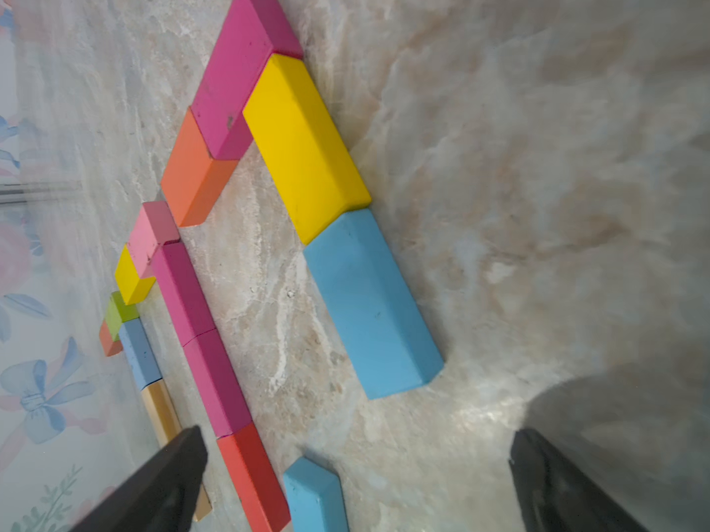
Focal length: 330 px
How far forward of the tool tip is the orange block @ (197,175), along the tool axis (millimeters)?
105 millimeters ahead.
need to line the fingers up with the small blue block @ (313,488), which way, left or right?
My answer: left.
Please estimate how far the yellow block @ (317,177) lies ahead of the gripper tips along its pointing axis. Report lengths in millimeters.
It's 53 millimeters.
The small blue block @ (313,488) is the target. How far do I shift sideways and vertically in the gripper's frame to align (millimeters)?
Shift 25 millimeters to the left and 77 millimeters down.
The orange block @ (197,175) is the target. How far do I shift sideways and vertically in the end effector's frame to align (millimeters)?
To line the gripper up with the orange block @ (197,175) in its own frame, it should move 86 millimeters to the left and 47 millimeters up.
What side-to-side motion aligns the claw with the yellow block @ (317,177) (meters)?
Best guess: 0.018 meters to the left.
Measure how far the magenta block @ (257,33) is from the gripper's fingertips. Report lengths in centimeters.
Estimated at 13.5 centimeters.
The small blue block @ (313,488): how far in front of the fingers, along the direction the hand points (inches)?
1.4 inches more.
